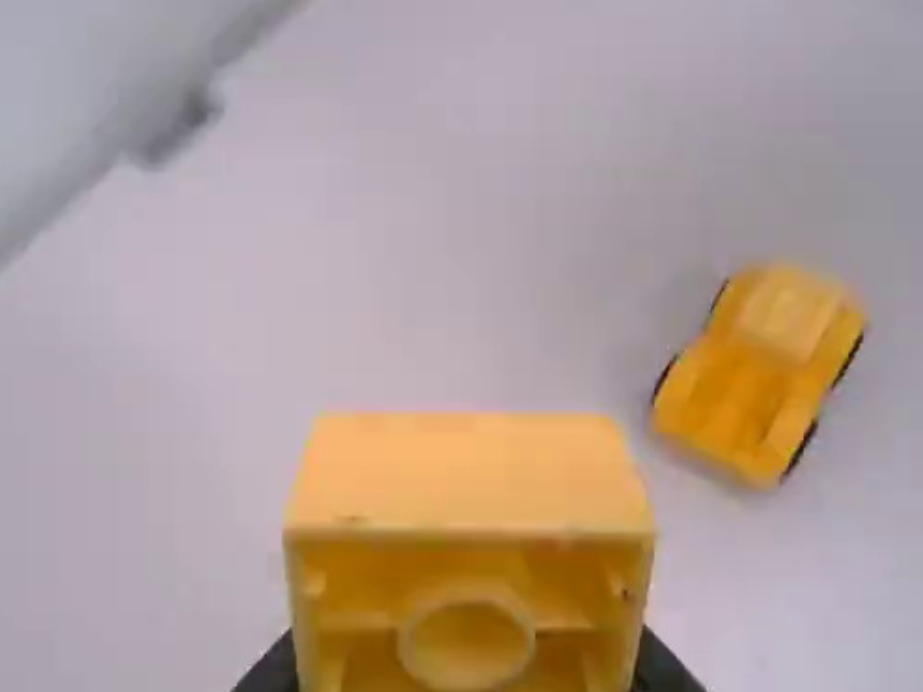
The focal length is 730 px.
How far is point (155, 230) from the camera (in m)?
0.414
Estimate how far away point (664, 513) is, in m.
0.293
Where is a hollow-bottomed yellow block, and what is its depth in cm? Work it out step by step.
Location: (474, 474)
Opposite edges: (291, 616), (642, 616)
Size in the image = 642 − 291 = 351 px
Actual size ≈ 3.3 cm
Depth = focal length × actual size / size in the image = 730 × 3.3 / 351 = 6.9 cm
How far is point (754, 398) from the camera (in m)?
0.287
